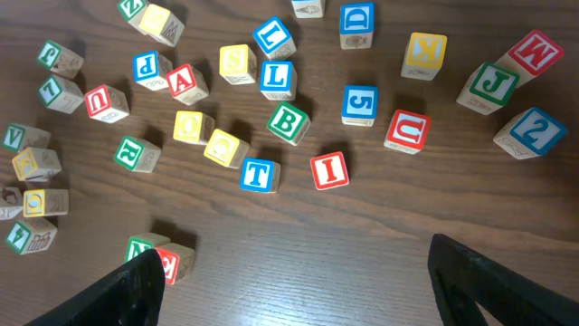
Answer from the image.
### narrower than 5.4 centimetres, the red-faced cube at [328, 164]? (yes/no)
yes

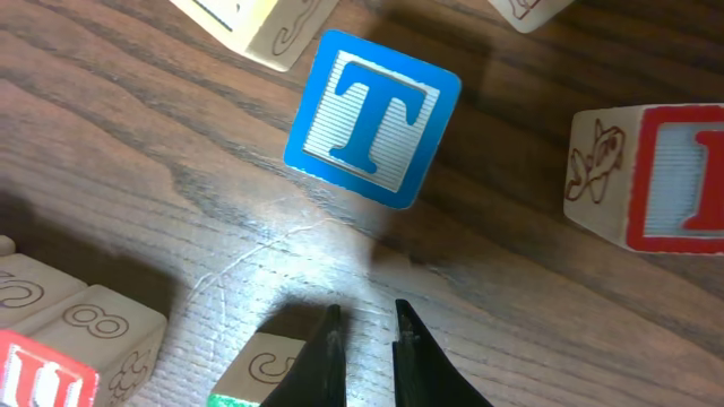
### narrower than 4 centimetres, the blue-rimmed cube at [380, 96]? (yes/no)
yes

